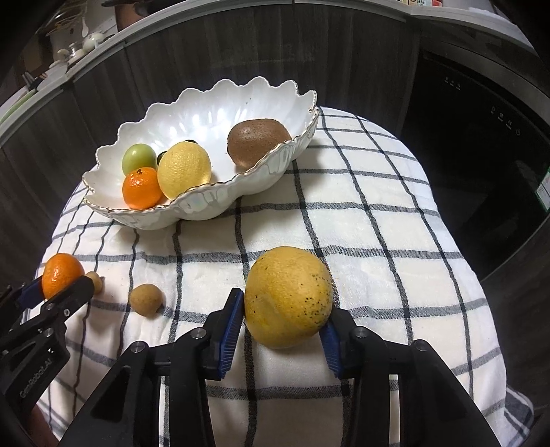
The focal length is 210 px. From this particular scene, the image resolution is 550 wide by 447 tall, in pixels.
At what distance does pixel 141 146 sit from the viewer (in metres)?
0.205

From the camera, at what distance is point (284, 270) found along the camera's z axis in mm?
92

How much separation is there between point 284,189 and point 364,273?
11.1 cm

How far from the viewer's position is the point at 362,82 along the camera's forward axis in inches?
20.96

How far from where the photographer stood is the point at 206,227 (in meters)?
0.188

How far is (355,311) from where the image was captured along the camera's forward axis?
0.134 meters

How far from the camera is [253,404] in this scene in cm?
10.3

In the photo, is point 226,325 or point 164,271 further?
point 164,271

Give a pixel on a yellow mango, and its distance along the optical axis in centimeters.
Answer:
(289, 295), 8.6 centimeters

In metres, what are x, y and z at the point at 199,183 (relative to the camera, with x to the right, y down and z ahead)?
(-0.070, -0.047, 0.176)

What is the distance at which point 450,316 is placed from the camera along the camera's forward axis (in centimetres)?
12.1

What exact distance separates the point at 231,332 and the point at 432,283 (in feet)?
0.524

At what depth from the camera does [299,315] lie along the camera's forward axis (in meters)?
0.083

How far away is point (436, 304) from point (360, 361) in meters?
0.119

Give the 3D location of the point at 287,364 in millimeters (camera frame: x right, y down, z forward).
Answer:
(6, 82, 119)

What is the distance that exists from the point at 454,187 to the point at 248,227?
78.8 centimetres

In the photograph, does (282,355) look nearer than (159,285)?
Yes

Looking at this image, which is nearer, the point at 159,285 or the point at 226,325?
the point at 226,325
